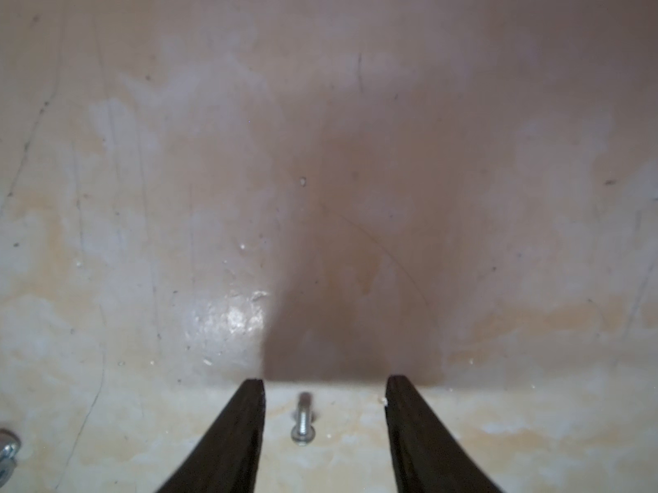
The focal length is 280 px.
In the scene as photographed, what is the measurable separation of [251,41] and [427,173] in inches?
2.45

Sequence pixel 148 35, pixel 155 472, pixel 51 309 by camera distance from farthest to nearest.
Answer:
pixel 155 472, pixel 51 309, pixel 148 35

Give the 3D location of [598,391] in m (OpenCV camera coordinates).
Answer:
(0.100, 0.050, 0.107)

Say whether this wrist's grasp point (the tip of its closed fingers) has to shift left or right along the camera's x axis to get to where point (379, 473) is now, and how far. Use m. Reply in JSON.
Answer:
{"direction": "right", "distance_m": 0.023}

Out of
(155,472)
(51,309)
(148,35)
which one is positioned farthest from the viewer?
(155,472)

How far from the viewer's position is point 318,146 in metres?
0.084

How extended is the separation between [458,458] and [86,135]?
13.0 centimetres

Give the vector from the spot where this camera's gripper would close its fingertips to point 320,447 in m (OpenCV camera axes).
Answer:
(-0.001, 0.028, 0.019)

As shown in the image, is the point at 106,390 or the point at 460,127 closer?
the point at 460,127

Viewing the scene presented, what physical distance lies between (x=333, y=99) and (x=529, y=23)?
5.5 centimetres

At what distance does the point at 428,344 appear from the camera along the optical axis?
0.102 metres

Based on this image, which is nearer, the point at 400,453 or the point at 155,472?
the point at 400,453

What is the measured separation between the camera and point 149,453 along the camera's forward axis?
0.384 feet

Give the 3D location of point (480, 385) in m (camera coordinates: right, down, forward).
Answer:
(0.057, 0.049, 0.106)

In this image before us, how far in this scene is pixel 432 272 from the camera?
94 mm

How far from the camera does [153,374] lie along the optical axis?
106mm

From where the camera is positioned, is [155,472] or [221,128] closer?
[221,128]

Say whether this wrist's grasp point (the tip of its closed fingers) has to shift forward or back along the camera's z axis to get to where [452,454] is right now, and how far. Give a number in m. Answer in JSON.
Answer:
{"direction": "back", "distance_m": 0.031}

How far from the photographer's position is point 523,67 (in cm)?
7.8

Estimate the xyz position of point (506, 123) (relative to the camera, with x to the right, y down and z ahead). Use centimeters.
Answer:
(5.2, -3.4, 8.2)

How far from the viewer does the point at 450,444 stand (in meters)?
0.067

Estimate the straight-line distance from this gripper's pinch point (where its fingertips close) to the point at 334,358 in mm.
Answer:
14

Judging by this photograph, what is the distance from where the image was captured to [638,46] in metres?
0.077

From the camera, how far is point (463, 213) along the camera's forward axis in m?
0.089

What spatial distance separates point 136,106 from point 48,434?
13.4cm

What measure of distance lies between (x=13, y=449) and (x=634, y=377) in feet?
0.817

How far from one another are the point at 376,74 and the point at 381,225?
0.041 meters
